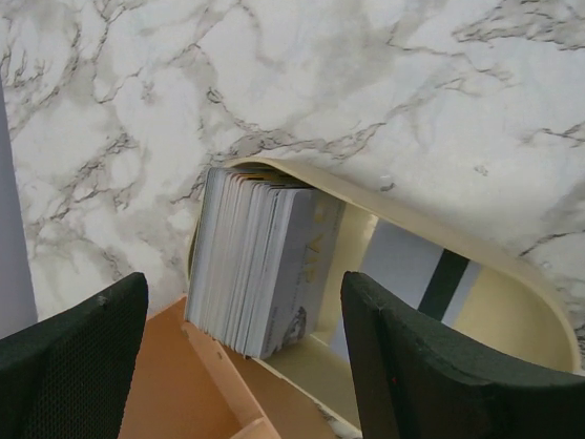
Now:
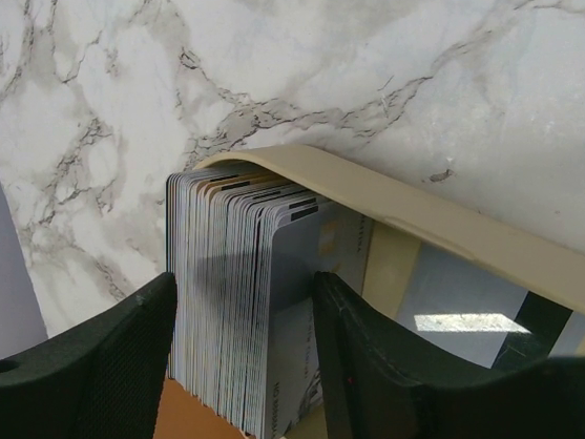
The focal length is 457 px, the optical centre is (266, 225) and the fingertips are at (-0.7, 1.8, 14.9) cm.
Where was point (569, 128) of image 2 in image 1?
[464, 160]
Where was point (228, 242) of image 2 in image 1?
[250, 214]
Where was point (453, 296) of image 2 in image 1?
[395, 260]
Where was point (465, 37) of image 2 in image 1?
[406, 101]
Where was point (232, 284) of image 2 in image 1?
[248, 239]
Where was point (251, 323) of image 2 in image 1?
[261, 274]
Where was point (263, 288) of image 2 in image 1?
[274, 247]
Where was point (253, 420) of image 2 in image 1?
[252, 346]
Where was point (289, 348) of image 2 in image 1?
[284, 289]
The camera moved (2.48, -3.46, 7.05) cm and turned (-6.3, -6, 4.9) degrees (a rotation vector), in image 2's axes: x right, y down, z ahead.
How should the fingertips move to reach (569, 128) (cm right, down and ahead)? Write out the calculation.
Match in image 1: (464, 160)
Lens distortion: small
With the camera's turn undone = (464, 160) rotated by (6.3, 6, -4.9) degrees = (520, 82)
Disparity in x = 520 - 569 = -49 px
Pixels from centre = 520 - 266 = 254 px
Depth = (focal length * move right - pixels from centre * move ahead) / disparity = (457 * 2.48 - 254 * 7.05) / (-49) = (1133.36 - 1790.7) / (-49) = -657.34 / (-49) = 13.4 cm
Right of the camera: about 9.0 cm
Down from the camera: about -2.9 cm
From the fingertips = (right, down, depth) - fingertips = (9.0, -2.9, 13.4) - (-0.7, 1.8, 14.9) = (9.7, -4.7, -1.5) cm
Between the fingers? no
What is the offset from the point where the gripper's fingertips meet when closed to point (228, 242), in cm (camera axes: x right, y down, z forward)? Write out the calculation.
Match in image 1: (250, 214)
Lens distortion: small
With the camera's turn undone = (250, 214) rotated by (6.3, 6, -4.9) degrees = (295, 163)
Disparity in y = 163 - 242 = -79 px
Pixels from centre = 163 - 225 = -62 px
Depth = (focal length * move down - pixels from centre * move ahead) / disparity = (457 * (-3.46) - (-62) * 7.05) / (-79) = (-1581.22 - (-437.1)) / (-79) = -1144.12 / (-79) = 14.5 cm
Right of the camera = (x - centre x) * depth / focal length = (228 - 266) * 14.5 / 457 = -1.2 cm
Down from the camera = (y - centre y) * depth / focal length = (242 - 225) * 14.5 / 457 = 0.5 cm
From the fingertips = (right, down, depth) - fingertips = (-1.2, 0.5, 14.5) - (-0.7, 1.8, 14.9) = (-0.5, -1.3, -0.4) cm
Between the fingers? maybe
